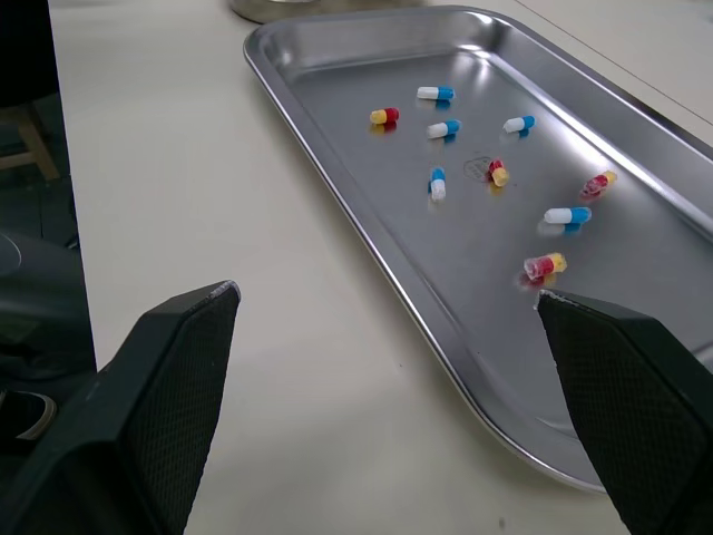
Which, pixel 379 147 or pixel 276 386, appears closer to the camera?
pixel 276 386

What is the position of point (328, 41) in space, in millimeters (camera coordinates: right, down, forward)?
(-19, -154, 286)

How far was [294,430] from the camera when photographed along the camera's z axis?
0.142 metres

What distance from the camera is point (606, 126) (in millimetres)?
267

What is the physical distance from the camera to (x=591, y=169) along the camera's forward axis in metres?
0.250

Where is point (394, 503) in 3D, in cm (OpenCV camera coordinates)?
(1.2, 7.0, 13.2)

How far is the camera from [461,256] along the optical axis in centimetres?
19.6

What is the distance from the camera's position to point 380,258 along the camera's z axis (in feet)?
0.522

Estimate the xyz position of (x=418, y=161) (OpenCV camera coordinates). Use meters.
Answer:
(0.034, -0.061, 0.238)

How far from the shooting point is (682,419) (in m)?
0.059

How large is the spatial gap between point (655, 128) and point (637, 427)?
0.803 ft

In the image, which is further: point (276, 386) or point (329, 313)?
point (329, 313)

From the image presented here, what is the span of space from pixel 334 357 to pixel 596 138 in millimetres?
225

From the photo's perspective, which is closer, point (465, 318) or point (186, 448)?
point (186, 448)

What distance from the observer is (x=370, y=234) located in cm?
16.6

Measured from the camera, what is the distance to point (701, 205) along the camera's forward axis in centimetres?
23.0

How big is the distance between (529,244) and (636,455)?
15.0 cm

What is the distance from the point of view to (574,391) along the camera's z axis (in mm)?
87

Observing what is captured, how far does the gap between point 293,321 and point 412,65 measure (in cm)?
22.6

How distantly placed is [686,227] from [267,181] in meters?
0.221

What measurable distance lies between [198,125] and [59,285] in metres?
0.222

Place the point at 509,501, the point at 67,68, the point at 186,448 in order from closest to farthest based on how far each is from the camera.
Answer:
the point at 186,448, the point at 509,501, the point at 67,68

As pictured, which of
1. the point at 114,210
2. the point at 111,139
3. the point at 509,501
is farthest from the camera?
the point at 111,139
